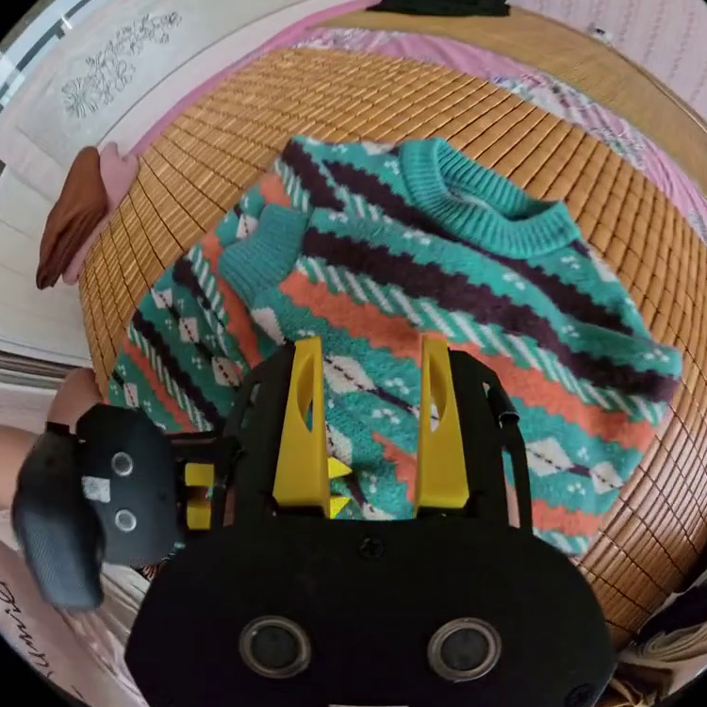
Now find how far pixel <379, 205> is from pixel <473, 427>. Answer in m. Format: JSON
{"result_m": 0.230}
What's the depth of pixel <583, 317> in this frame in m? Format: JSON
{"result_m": 0.178}
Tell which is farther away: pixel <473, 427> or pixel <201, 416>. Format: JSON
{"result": "pixel <201, 416>"}
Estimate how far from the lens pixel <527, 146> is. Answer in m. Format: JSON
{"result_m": 0.242}
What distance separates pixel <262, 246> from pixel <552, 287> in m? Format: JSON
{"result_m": 0.283}
